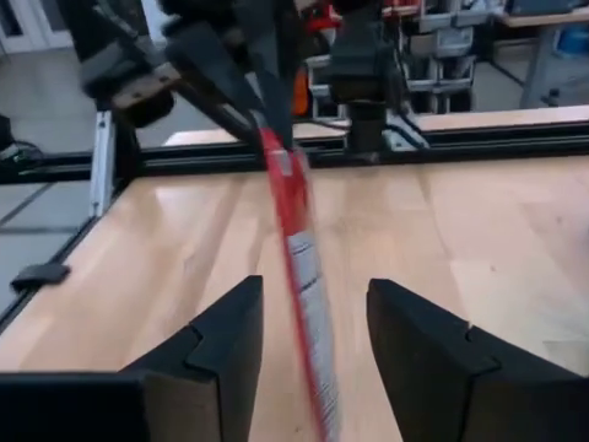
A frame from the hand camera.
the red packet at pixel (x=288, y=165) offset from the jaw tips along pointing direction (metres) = 0.09
